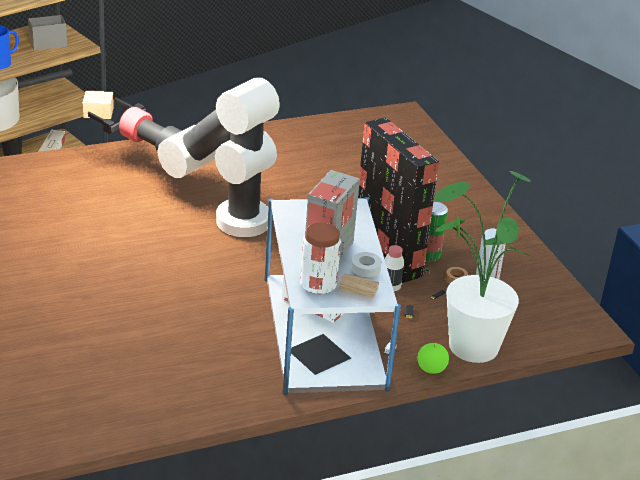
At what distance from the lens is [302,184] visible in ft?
10.475

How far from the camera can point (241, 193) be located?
2.944m

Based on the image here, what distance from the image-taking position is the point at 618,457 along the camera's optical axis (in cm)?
245.6

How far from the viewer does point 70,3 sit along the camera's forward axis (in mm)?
5011

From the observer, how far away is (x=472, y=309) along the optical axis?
2597 millimetres

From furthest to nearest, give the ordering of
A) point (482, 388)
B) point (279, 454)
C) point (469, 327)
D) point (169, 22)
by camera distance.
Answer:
point (169, 22), point (482, 388), point (279, 454), point (469, 327)

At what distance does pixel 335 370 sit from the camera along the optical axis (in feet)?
8.519

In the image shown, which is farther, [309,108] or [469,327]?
[309,108]

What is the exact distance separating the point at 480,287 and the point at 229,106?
26.74 inches

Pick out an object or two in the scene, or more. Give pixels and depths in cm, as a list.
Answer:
- box (98, 104): 317.5 cm
- tile (319, 354): 263.1 cm

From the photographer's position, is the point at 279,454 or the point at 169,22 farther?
the point at 169,22

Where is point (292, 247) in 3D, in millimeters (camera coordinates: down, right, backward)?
(15, -55, -2597)

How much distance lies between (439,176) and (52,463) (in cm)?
133.6

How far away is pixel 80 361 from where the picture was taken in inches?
101.91

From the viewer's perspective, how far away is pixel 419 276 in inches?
114.06

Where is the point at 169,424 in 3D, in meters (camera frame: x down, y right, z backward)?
(0.351, -0.286, -2.456)

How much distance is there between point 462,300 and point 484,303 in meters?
0.045

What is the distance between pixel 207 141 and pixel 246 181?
0.131 metres
